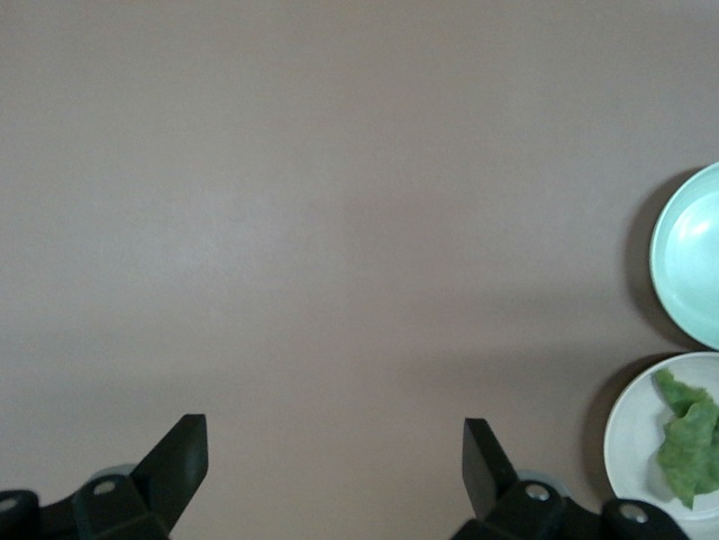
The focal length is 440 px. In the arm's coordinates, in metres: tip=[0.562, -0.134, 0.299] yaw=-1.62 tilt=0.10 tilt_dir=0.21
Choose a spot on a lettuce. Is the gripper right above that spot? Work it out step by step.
Lettuce: pixel (688, 440)
Where the gripper would land: (362, 336)
Error right in the image ≈ 0.324 m
Error up in the image ≈ -0.106 m
Image right, in the arm's axes = (cos(yaw), sin(yaw)) = (cos(-1.62), sin(-1.62)) = (-0.049, -0.999)
Image up, in the arm's axes = (-sin(yaw), cos(yaw)) = (0.999, -0.049)
Move = error right × image right + error up × image up = 0.324 × (-0.049, -0.999) + (-0.106) × (0.999, -0.049) = (-0.122, -0.318) m
New position = tip + move = (0.562, -0.134) + (-0.122, -0.318) = (0.440, -0.452) m
Distance to move = √((-0.122)² + (-0.318)²) = 0.341 m
Lined up (within 0.02 m)? 0.341 ≥ 0.02, so no
